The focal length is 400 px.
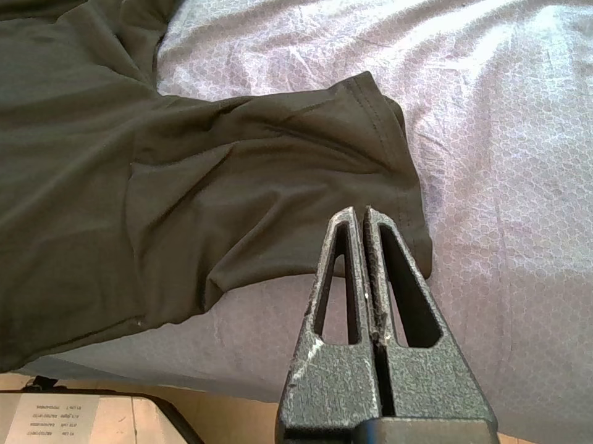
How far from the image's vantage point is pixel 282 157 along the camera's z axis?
0.261 meters

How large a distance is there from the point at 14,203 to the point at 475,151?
0.316 metres

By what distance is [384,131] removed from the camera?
242 millimetres

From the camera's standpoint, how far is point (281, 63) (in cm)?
30.2

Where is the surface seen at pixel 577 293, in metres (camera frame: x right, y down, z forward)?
(0.184, 0.047, 0.245)

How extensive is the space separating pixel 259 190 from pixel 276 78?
9.8cm

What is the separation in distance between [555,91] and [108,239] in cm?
33.6

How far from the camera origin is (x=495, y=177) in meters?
0.274

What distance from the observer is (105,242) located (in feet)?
0.864

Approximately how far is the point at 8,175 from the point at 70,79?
0.285 feet

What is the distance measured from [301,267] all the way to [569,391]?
0.194 m

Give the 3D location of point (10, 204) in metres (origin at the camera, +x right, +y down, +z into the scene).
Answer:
(-0.185, -0.011, 0.271)

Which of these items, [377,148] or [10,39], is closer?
[377,148]

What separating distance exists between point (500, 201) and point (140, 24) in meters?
0.321

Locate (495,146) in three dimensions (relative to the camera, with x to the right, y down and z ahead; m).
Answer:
(0.146, -0.055, 0.279)

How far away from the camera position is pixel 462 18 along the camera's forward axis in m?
0.303

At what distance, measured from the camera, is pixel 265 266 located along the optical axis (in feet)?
0.767

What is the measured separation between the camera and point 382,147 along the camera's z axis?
0.794 ft

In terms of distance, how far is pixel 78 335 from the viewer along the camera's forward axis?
0.286 meters
